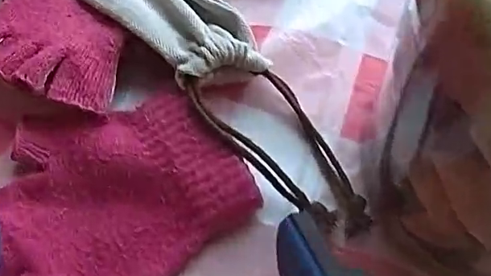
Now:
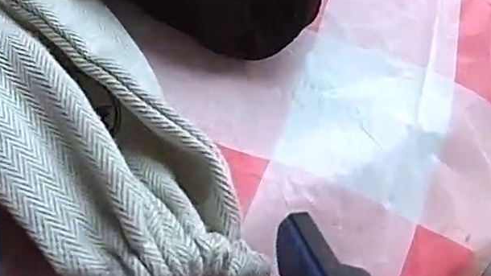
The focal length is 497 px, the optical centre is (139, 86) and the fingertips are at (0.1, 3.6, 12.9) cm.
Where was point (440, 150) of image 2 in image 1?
[372, 14]
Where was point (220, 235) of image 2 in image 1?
[243, 42]
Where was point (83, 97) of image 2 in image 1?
out of view
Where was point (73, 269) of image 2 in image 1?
[175, 58]
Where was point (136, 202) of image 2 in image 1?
[201, 27]
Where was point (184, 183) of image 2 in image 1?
[224, 25]
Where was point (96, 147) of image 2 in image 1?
[180, 9]
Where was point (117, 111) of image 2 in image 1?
[188, 0]
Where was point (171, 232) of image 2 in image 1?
[219, 39]
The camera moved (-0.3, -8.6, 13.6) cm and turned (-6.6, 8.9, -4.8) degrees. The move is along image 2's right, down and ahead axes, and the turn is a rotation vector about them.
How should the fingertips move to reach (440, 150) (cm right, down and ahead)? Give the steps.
Match in image 1: (372, 14)
Lens distortion: too large to triangulate
Depth ≈ 14.9 cm
Right of the camera ≈ 10.5 cm
Down from the camera ≈ 2.3 cm
From the fingertips = (right, down, depth) − fingertips = (10.5, 2.3, 14.9) − (0.1, 3.6, 12.9) = (10.4, -1.3, 2.0) cm
Would the fingertips close on that exact spot? no
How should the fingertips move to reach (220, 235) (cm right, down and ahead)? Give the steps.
Match in image 1: (243, 42)
Lens distortion: small
Without the rotation = (243, 42) rotated by (6.6, -8.9, 4.8) degrees = (171, -9)
Shift in y = -9 − 235 = -244 px
Pixels from centre = -9 − 86 = -95 px
Depth = (focal length × move down − pixels from centre × move ahead) / shift = (497 × (-8.6) − (-95) × 13.6) / (-244) = (-4274.2 − (-1292)) / (-244) = -2982.2 / (-244) = 12.2 cm
Right of the camera ≈ 2.1 cm
Down from the camera ≈ 3.8 cm
From the fingertips = (right, down, depth) − fingertips = (2.1, 3.8, 12.2) − (0.1, 3.6, 12.9) = (2.0, 0.2, -0.7) cm
Would the fingertips close on that exact spot? yes
